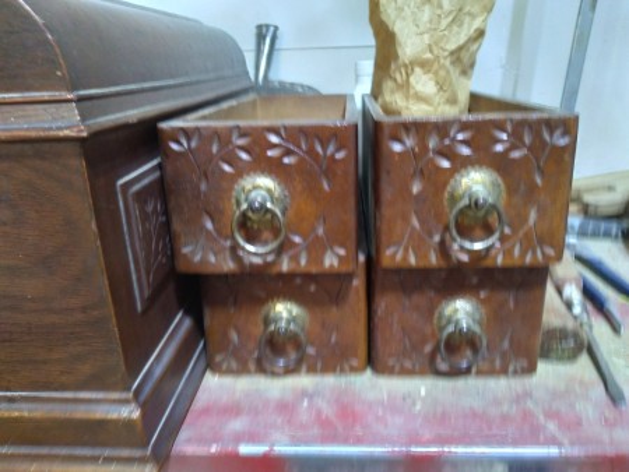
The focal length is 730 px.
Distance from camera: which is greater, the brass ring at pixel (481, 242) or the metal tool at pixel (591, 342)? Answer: the metal tool
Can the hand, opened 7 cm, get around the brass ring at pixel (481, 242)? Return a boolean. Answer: true
